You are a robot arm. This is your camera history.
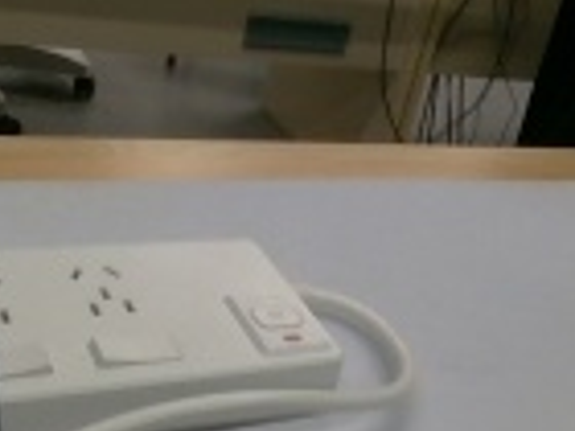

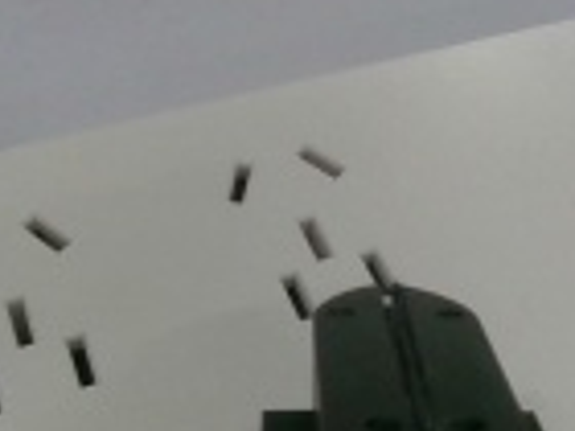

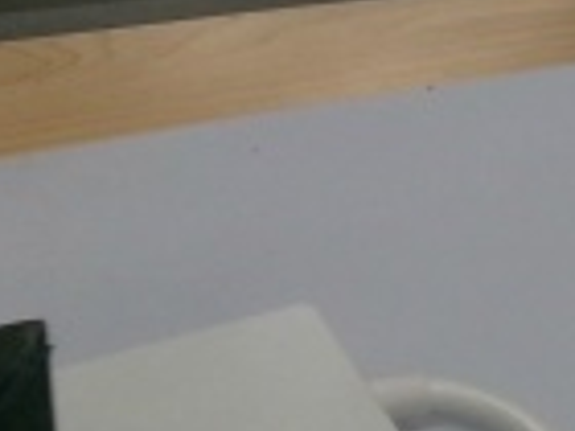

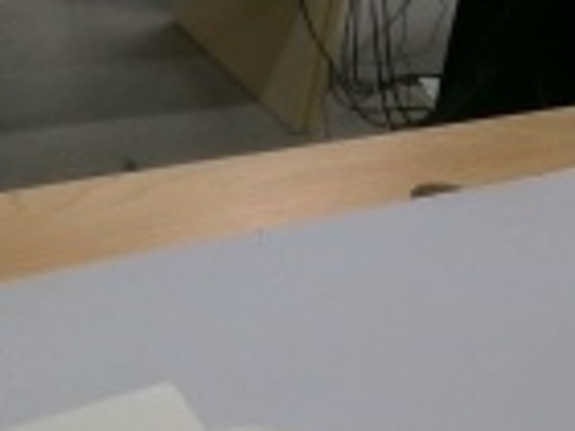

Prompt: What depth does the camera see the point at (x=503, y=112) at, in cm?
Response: About 160.0 cm

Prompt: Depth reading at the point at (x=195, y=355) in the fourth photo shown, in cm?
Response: About 36.1 cm

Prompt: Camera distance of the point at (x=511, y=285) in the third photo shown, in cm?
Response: About 25.5 cm

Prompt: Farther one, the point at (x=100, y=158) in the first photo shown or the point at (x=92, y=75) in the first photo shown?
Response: The point at (x=92, y=75) in the first photo shown

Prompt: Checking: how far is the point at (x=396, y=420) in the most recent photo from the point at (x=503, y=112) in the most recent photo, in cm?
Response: About 132.3 cm

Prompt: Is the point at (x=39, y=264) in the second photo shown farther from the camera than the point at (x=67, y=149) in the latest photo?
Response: Nope

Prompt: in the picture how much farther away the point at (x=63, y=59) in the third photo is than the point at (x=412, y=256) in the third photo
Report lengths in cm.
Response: About 9.3 cm

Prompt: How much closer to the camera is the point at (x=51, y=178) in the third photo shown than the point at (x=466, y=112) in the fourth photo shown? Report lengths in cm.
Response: 139.9 cm

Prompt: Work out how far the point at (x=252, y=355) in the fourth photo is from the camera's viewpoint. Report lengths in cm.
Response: About 36.7 cm

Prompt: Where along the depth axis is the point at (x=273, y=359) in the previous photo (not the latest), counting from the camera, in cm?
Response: About 19.1 cm

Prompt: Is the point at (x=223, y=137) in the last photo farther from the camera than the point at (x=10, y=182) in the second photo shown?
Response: Yep

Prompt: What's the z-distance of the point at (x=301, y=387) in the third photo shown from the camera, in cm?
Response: About 18.6 cm

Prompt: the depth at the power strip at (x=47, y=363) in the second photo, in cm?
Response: About 11.9 cm

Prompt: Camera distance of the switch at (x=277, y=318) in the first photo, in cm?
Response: About 33.4 cm

